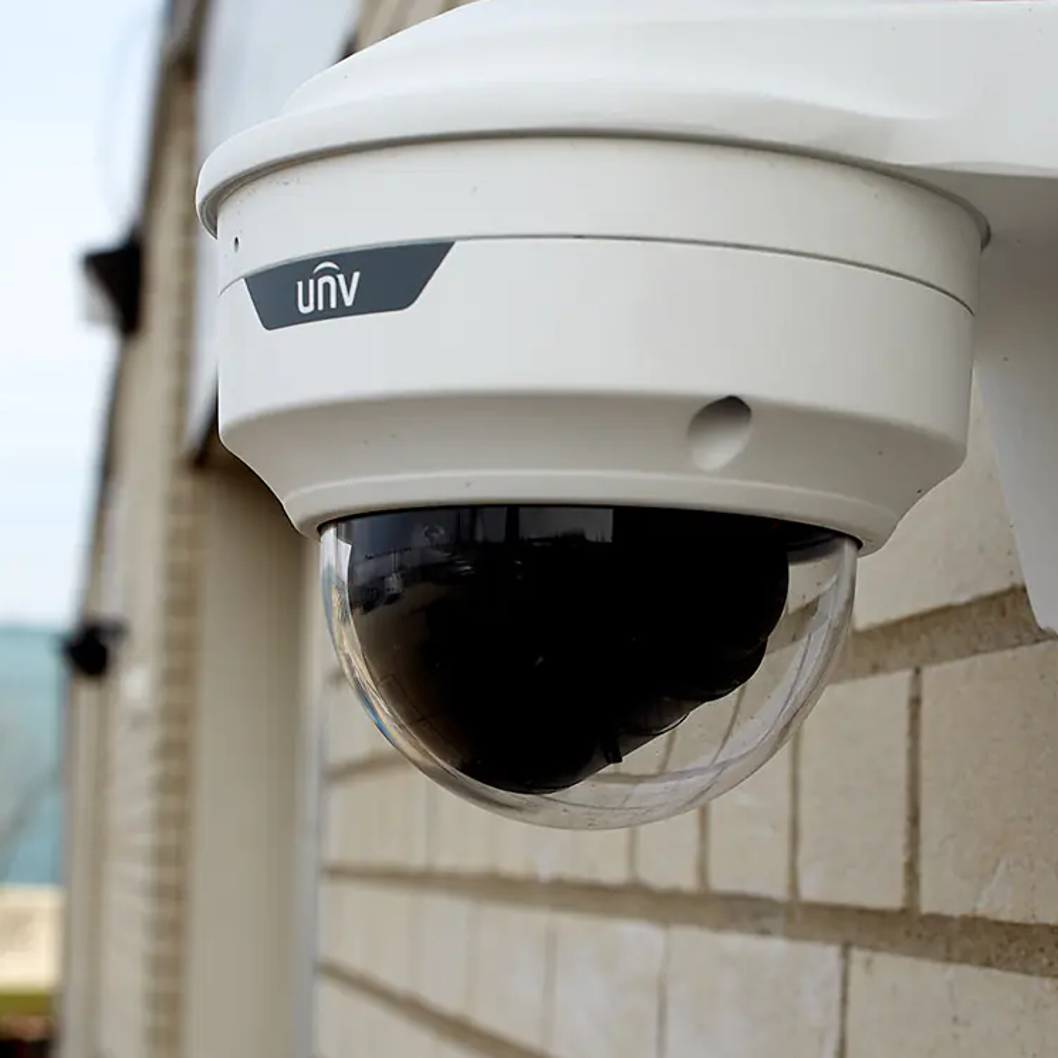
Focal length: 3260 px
[INFO] the security camera seen at (813,324) distance from lens: 0.58 m
[INFO] longest side of the clear dome cover seen at (584,649): 0.09 m
[INFO] camera proximity the brick seen at (996,784) vs the dark logo panel seen at (345,284): the dark logo panel
